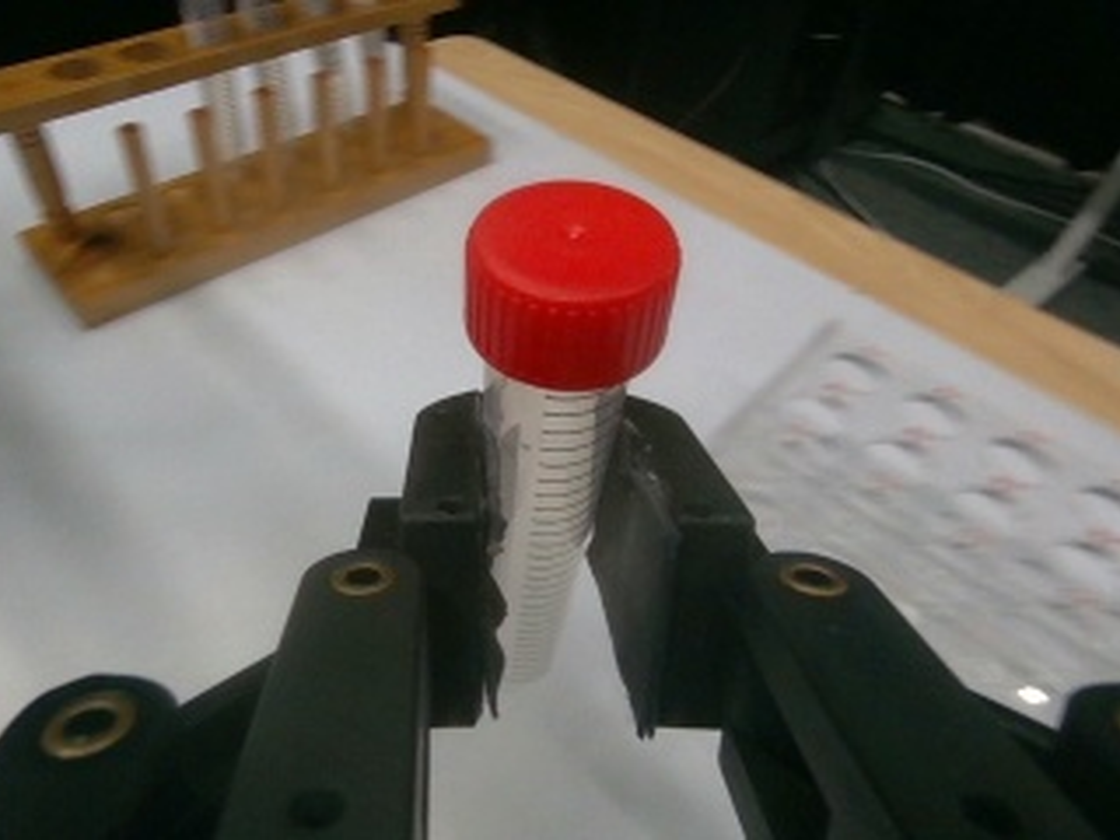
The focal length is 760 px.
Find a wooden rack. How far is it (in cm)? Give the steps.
Pixel: (127, 253)
Opposite edges: (201, 48), (254, 258)
Apparent size = √((254 - 201)² + (258 - 48)²) = 217 px
Actual size ≈ 9.1 cm
Distance = focal length · actual size / apparent size = 760 · 9.1 / 217 = 31.9 cm
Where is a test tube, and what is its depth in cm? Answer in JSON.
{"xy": [575, 250], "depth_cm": 5.8}
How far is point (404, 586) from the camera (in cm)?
6.9
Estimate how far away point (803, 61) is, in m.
1.431
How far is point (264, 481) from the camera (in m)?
0.278
